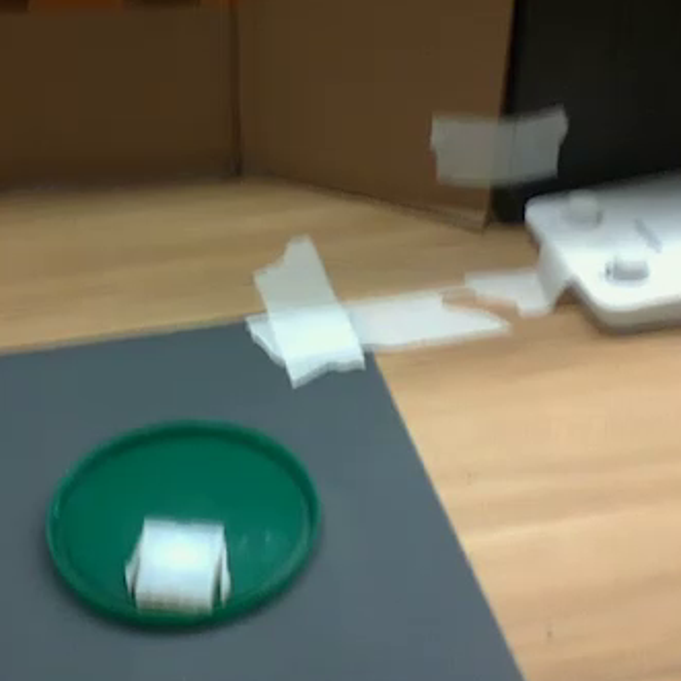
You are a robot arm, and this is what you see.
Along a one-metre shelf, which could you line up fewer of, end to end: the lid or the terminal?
The lid
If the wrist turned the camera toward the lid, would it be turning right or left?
Left
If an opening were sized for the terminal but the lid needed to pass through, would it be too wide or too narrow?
Too narrow
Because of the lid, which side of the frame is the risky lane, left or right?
Left
